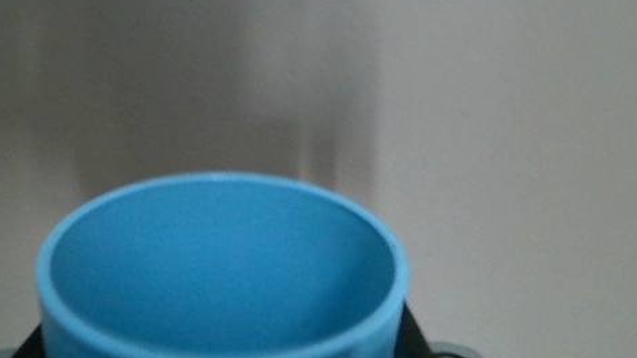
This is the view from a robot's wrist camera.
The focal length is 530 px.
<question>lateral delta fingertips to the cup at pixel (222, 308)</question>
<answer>left by 0.3 centimetres</answer>
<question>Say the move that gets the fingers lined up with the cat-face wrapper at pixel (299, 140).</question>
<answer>The camera can't see the cat-face wrapper from here.</answer>
